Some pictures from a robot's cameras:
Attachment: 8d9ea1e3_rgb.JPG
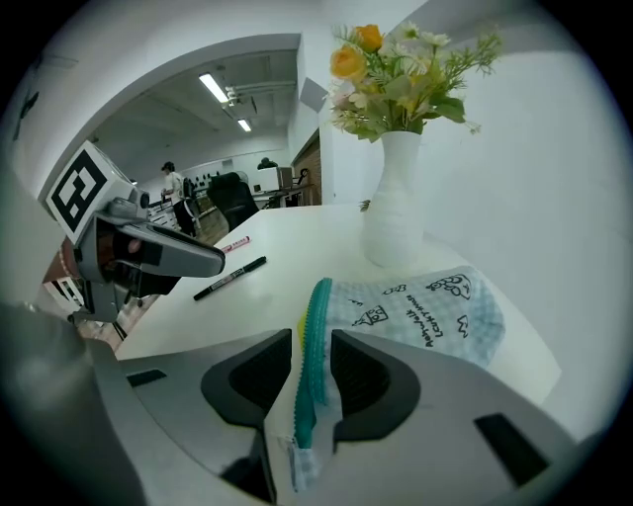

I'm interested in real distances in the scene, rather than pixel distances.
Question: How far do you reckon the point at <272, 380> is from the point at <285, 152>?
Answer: The 3D distance between the point at <272, 380> and the point at <285, 152> comes to 478.1 cm.

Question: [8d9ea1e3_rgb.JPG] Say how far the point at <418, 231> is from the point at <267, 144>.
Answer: The actual distance between the point at <418, 231> and the point at <267, 144> is close to 482.4 cm.

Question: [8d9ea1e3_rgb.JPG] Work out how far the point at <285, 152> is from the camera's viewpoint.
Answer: The photo places the point at <285, 152> at a depth of 370.2 cm.

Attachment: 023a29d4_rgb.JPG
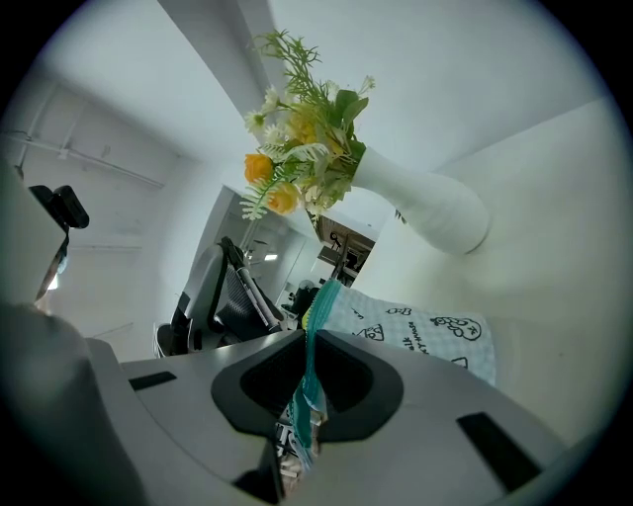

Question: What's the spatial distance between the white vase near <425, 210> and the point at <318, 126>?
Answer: In the real scene, the white vase near <425, 210> and the point at <318, 126> are separated by 15.4 cm, point to point.

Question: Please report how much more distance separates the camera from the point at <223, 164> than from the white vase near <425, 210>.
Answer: The extra depth of the point at <223, 164> over the white vase near <425, 210> is 98.8 cm.

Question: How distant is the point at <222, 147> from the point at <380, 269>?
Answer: The point at <222, 147> lies at a distance from the point at <380, 269> of about 118.3 cm.

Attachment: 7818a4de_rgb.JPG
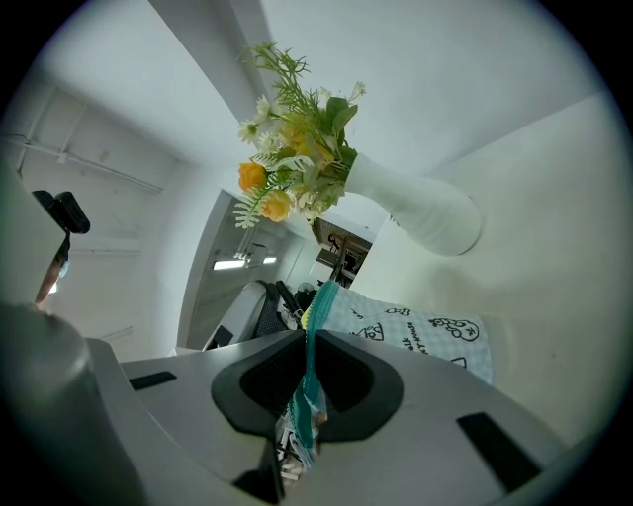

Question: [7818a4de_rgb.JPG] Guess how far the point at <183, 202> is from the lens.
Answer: In camera coordinates, the point at <183, 202> has a depth of 129.2 cm.

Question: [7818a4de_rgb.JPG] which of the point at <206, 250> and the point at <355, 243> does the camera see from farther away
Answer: Of the point at <206, 250> and the point at <355, 243>, the camera is farther from the point at <355, 243>.

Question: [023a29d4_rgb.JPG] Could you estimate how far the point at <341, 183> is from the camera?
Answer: The camera sees the point at <341, 183> at a depth of 19.1 cm.

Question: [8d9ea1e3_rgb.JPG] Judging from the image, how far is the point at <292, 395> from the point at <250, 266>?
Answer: The point at <292, 395> and the point at <250, 266> sit about 20.7 cm from each other.

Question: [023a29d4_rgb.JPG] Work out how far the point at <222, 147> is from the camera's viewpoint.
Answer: From where the picture was taken, the point at <222, 147> is about 77.9 cm away.

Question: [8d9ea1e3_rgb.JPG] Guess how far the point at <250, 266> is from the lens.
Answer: Along the camera's viewing axis, the point at <250, 266> is 25.4 cm out.

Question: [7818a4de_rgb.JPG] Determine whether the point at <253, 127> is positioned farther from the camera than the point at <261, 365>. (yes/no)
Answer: Yes.

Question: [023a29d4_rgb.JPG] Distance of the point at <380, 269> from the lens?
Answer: The camera is separated from the point at <380, 269> by 49.5 cm.

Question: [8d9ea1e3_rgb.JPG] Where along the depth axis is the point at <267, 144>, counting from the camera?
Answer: By my estimate, the point at <267, 144> is 356.3 cm from the camera.

